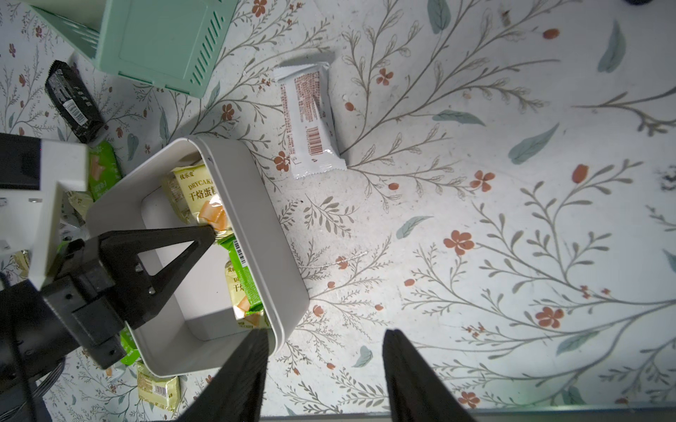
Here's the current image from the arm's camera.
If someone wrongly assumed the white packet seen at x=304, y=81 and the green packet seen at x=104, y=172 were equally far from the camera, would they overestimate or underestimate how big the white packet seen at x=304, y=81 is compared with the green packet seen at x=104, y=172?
overestimate
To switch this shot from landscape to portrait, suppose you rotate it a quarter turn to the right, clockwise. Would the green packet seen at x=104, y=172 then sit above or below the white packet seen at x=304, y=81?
above
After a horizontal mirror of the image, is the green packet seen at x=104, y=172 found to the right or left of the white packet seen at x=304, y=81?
right
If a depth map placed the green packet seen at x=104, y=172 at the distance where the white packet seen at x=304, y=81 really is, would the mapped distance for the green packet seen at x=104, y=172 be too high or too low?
too low
